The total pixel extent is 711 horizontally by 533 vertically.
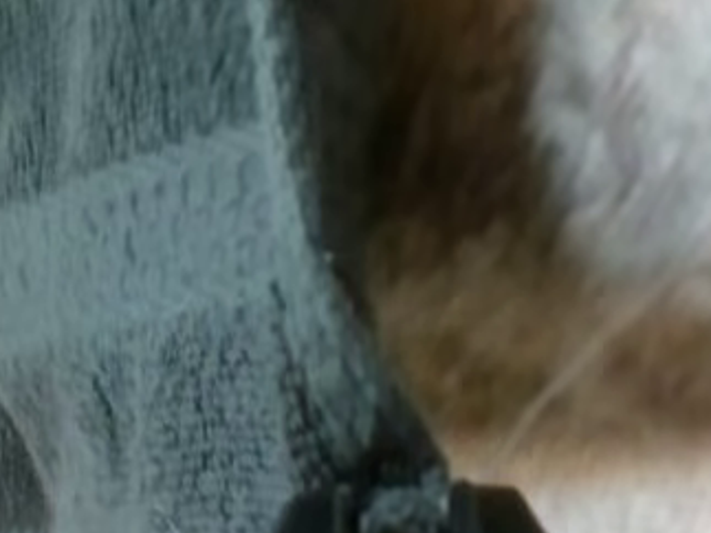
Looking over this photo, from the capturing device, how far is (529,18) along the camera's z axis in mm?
172

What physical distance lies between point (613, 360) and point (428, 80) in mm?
43

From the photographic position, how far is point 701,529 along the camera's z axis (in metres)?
0.17

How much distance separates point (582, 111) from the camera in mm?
170

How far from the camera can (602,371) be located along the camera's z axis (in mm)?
174

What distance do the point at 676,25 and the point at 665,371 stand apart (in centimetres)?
4.3

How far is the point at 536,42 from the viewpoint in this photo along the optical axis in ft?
0.56

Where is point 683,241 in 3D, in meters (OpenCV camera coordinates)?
(0.040, -0.003, 0.166)

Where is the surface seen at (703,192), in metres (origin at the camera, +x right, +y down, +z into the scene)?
(0.042, -0.009, 0.163)

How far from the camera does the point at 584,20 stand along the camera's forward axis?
0.17m

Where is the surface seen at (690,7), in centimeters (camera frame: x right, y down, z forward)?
(4.0, -3.1, 16.2)

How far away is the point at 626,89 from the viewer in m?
0.17

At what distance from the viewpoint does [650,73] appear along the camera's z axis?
0.541 ft

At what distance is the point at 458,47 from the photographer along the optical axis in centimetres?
17.3
